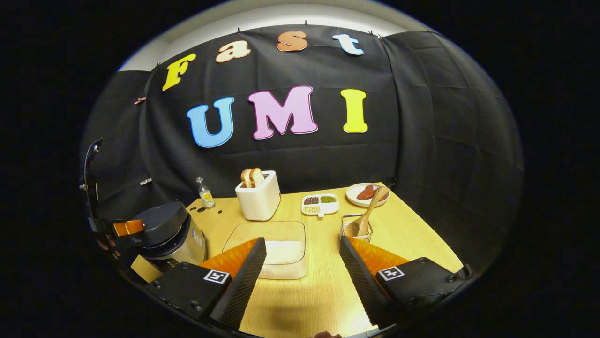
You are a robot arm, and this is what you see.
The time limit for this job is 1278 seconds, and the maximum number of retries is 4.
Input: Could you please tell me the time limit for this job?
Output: 1278 seconds.
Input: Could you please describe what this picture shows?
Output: A fisheye view shows two gripper fingers facing a table with a toaster holding bread, a divided dish, a plate and other kitchen items, with colourful letters on a dark cloth behind.
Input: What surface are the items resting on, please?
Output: They are resting on a light, wood-look tabletop.
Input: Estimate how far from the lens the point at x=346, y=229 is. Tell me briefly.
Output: Depth: 14.5 in.
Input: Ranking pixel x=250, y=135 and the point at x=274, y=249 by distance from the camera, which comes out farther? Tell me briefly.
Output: My answer is pixel x=250, y=135.
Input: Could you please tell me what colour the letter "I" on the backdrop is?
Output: Yellow.
